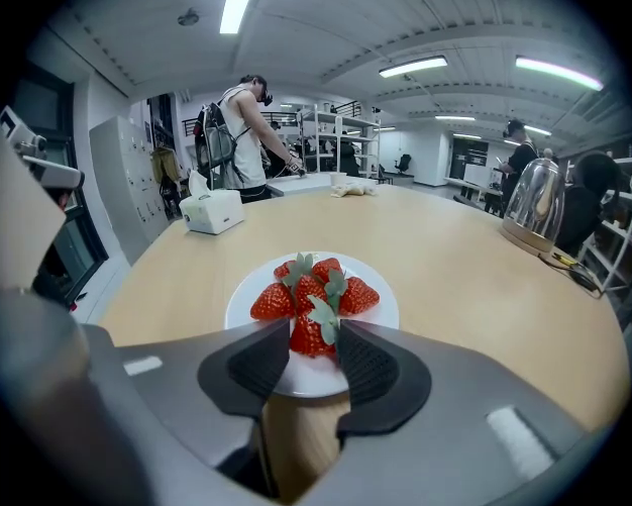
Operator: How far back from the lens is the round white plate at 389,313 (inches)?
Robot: 4.5 in
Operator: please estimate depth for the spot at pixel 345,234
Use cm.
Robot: 25.7 cm
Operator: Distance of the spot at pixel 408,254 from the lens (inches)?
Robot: 7.8 in
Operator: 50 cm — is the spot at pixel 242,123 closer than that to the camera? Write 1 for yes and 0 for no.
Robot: 0
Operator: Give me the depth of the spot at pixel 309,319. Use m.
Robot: 0.100 m
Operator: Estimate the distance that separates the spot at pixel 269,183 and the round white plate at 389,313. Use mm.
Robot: 1032 mm
